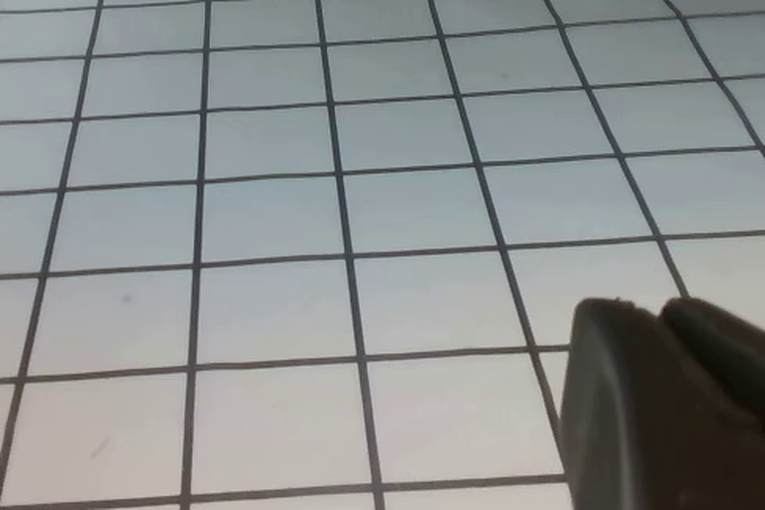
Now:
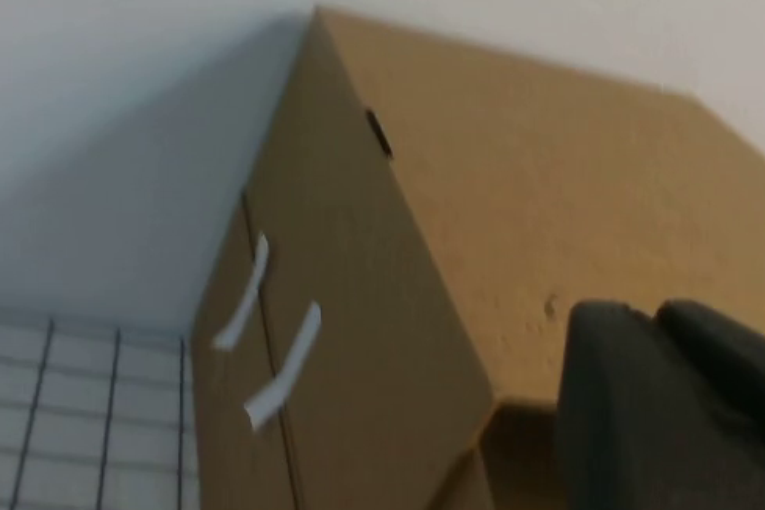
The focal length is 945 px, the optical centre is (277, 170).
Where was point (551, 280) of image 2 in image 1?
out of view
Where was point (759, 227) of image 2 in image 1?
out of view
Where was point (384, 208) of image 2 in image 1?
out of view
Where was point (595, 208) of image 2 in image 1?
out of view
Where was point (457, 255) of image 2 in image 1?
out of view
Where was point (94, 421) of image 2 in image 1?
out of view
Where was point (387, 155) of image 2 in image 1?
out of view
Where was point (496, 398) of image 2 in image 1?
out of view
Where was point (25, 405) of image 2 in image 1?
out of view
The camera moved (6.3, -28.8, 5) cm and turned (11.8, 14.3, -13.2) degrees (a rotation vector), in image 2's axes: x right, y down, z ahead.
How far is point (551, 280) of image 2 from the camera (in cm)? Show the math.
In image 1: out of view, so can't triangulate
Depth ≈ 34.1 cm
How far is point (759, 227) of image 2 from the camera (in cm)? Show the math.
In image 1: out of view, so can't triangulate
Depth ≈ 44.4 cm
